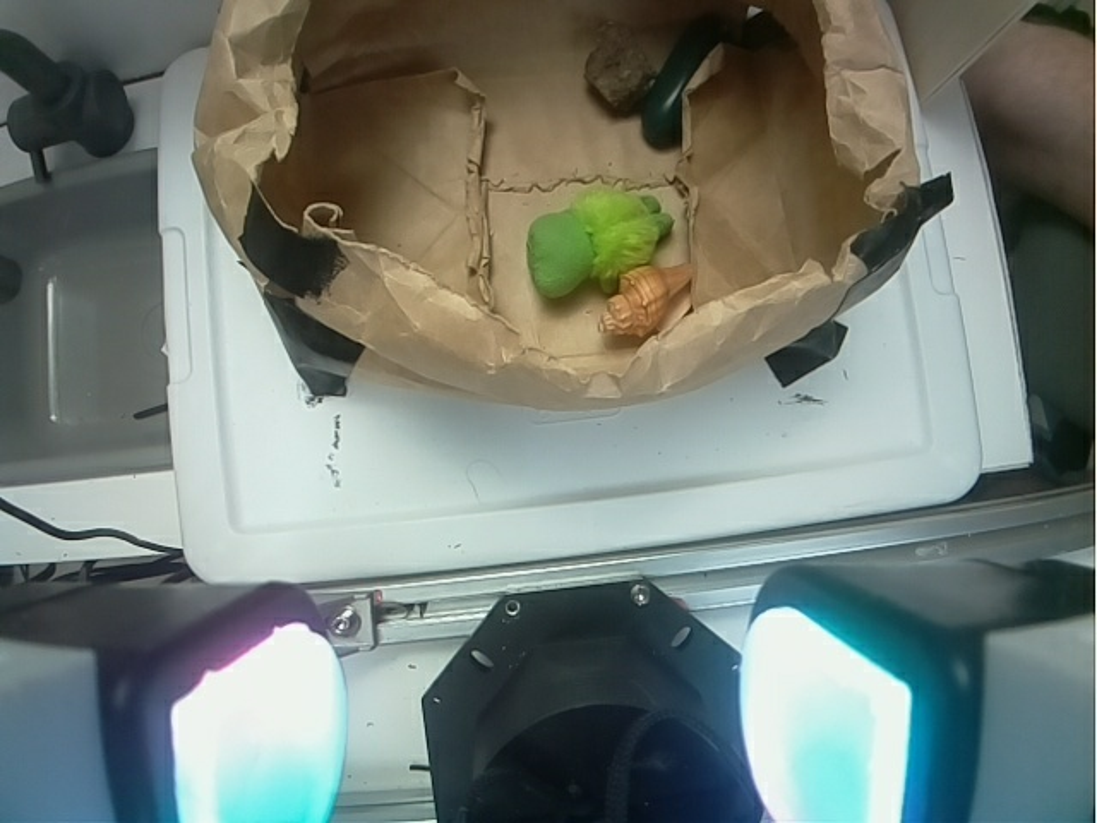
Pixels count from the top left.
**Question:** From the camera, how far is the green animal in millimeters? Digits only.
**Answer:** 259

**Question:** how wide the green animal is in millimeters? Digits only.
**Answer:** 42

